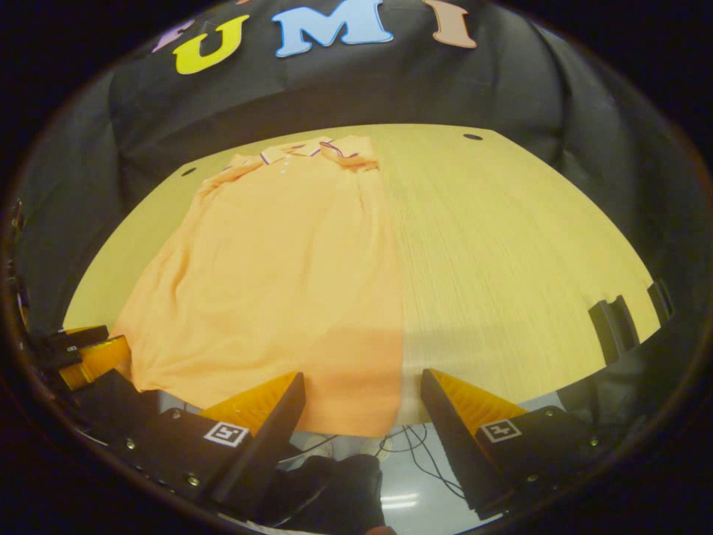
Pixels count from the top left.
in the picture how much farther away the surface at (339,172) is than the surface at (524,221)
Report lengths in inches. Roughly is fine.
5

camera to the surface at (216,249) distance pls
Report lengths in inches. Roughly is fine.
10

Which of the surface at (331,229) and the surface at (444,360) is at the greater distance from the camera?
surface at (331,229)

Is the surface at (304,315) in excess of 3 inches from the lens? Yes or no?
yes

For this image, determine the depth of the surface at (252,290). Report lengths in inches. Roughly is fine.
8

